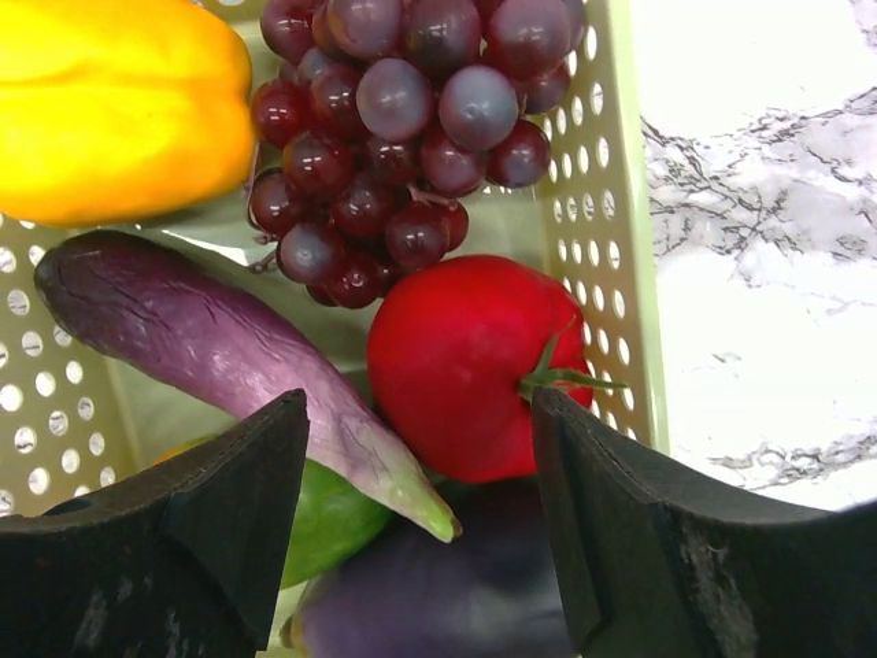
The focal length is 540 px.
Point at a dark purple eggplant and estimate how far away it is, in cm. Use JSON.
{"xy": [124, 294], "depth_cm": 17.5}
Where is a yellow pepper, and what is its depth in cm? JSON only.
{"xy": [126, 126], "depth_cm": 15.0}
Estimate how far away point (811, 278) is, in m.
0.238
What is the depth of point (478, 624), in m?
0.186
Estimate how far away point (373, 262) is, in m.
0.184
